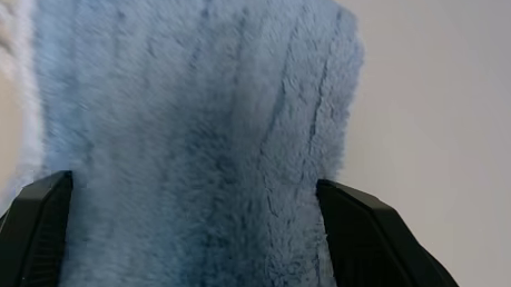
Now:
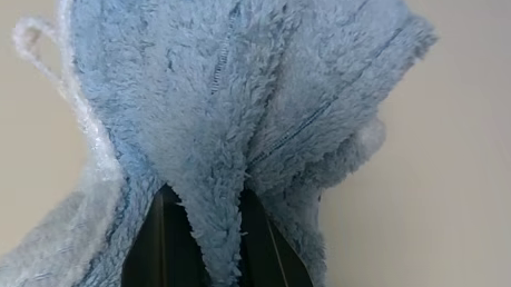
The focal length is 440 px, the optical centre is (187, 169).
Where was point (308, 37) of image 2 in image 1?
moved
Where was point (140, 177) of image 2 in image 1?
moved
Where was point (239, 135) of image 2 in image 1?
moved
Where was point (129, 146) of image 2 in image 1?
moved
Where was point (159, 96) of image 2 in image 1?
moved
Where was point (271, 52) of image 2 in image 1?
moved
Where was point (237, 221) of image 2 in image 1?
moved
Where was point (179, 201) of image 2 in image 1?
moved
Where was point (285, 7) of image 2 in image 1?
moved
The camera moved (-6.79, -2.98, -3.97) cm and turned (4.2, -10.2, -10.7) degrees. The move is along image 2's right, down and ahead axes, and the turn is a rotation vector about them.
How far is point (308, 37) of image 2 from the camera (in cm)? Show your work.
Same point in image 1: it moved, so can't triangulate
Depth by eye ≈ 13.0 cm
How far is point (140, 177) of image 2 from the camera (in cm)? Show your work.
Same point in image 1: it moved, so can't triangulate
Depth by eye ≈ 12.5 cm
